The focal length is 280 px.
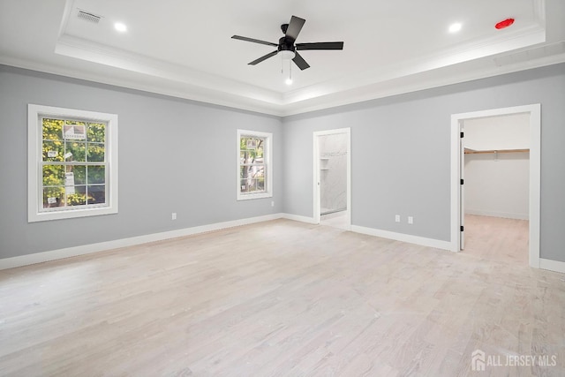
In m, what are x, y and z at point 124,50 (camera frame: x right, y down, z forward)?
(-2.19, -1.90, 3.83)

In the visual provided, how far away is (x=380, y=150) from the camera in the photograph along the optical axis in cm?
512

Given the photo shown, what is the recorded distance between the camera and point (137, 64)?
4.05 meters

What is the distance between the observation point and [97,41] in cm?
354

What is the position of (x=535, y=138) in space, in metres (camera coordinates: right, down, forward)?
(3.23, -0.64, 3.54)

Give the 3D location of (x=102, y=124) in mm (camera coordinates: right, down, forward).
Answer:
(-2833, -1002, 4371)

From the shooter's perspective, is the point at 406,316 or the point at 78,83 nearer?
the point at 406,316

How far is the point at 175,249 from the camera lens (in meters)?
4.36

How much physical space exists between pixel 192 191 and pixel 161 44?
2578 mm

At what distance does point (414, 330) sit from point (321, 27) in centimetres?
322

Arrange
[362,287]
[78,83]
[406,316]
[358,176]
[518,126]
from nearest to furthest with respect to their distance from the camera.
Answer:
[406,316] < [362,287] < [78,83] < [358,176] < [518,126]

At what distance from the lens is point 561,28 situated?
9.37ft

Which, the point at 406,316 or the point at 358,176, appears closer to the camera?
the point at 406,316

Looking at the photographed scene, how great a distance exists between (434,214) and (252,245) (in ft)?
9.82

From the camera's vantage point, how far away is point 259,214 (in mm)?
6531

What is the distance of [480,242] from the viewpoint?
468 cm

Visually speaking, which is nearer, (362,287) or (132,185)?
(362,287)

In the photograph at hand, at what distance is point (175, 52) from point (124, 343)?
3600 mm

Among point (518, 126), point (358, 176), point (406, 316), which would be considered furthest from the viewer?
point (518, 126)

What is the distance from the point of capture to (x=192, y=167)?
532 cm

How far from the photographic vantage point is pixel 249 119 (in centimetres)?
626

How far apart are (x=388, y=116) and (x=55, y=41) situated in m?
4.87

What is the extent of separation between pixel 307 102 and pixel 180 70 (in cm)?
261
